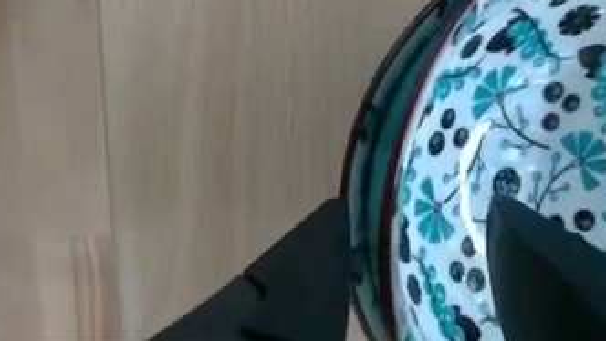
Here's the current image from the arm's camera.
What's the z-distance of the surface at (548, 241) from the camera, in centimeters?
8.1 cm.
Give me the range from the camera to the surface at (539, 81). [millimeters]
148 mm.
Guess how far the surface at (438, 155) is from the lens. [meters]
0.146 m.
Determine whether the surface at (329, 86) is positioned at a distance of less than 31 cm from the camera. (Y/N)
Y.
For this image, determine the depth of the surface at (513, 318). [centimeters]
8.8 cm.
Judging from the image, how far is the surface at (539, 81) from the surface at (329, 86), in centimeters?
6.1 cm.
